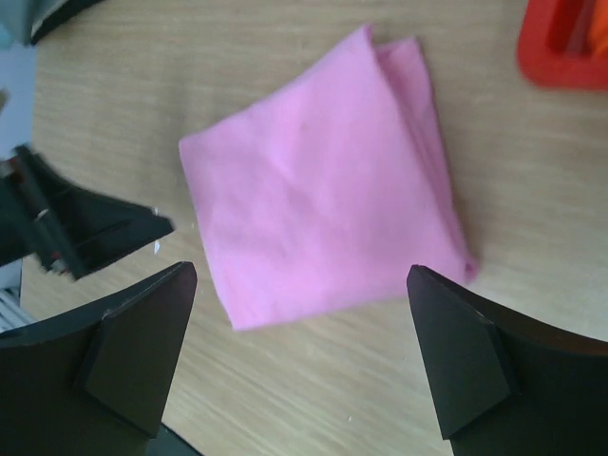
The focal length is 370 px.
### Determine if the end effector, advanced 8 cm along its pointing direction, would still be short of the pink cloth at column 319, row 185. Return a boolean.
true

### Do I correct left or right to get aligned with the pink cloth?
right

